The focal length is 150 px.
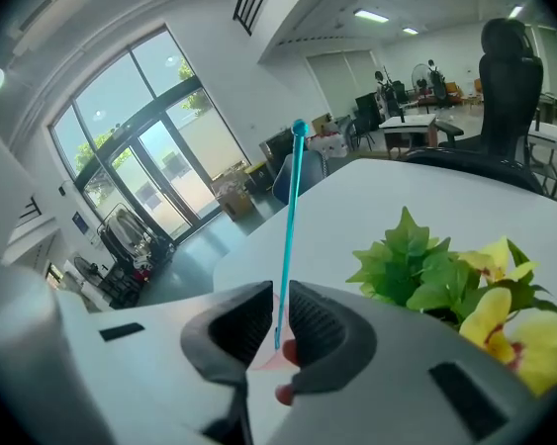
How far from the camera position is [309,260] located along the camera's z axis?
0.900ft

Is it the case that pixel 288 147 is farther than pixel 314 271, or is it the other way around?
pixel 288 147

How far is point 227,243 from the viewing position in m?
2.11

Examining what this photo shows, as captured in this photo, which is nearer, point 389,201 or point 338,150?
point 389,201

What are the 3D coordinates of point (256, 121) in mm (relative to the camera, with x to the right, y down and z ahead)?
(-428, -1930, 2463)

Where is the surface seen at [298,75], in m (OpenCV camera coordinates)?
(0.409, -3.113, 2.301)

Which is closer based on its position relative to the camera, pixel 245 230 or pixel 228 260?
pixel 228 260

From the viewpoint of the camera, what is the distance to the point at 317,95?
260.4 cm

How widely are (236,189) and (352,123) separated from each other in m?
2.75

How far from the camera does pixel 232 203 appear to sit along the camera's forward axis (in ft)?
7.80

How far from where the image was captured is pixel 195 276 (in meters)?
1.90

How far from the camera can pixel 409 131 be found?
106.8 centimetres

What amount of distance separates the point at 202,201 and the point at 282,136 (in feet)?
6.86

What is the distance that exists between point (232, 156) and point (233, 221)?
1361 mm

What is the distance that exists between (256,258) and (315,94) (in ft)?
12.40

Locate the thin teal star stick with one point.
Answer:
[288, 225]

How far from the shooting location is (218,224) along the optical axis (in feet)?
9.05

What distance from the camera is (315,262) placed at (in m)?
0.27
